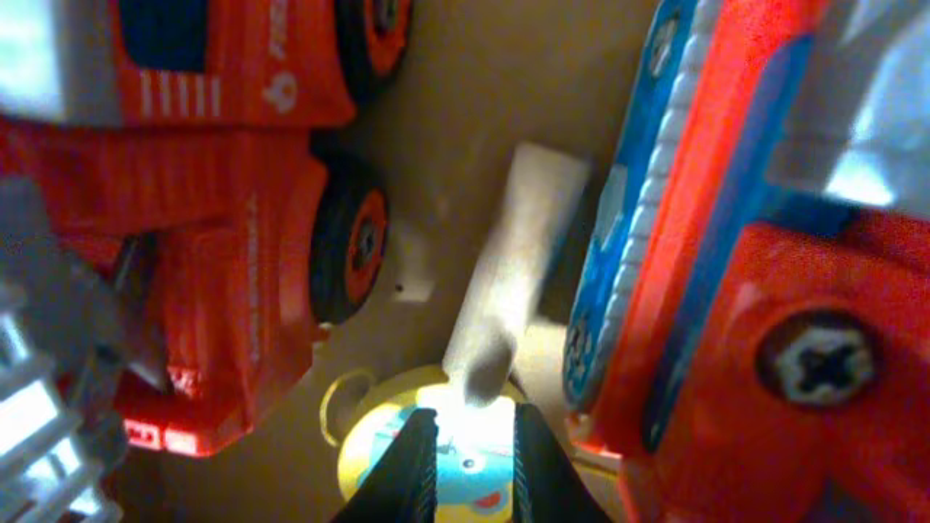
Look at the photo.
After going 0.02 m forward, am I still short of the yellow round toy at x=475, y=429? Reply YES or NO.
NO
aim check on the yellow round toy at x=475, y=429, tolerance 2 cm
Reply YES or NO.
YES
